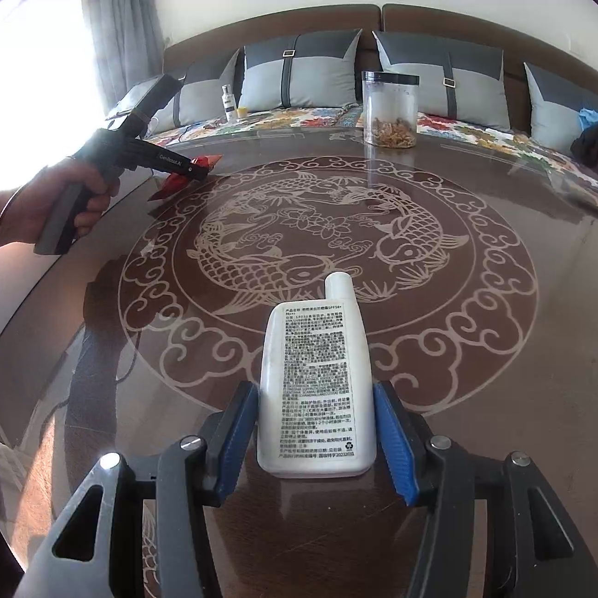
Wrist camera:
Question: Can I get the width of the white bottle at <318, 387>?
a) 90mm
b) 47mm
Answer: b

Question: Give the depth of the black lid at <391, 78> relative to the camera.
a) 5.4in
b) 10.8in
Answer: b

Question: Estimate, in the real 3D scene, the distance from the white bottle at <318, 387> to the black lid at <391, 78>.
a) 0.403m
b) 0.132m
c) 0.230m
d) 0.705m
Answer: a

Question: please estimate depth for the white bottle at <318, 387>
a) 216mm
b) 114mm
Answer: b

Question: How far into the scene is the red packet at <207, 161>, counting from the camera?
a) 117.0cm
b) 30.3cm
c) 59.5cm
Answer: b

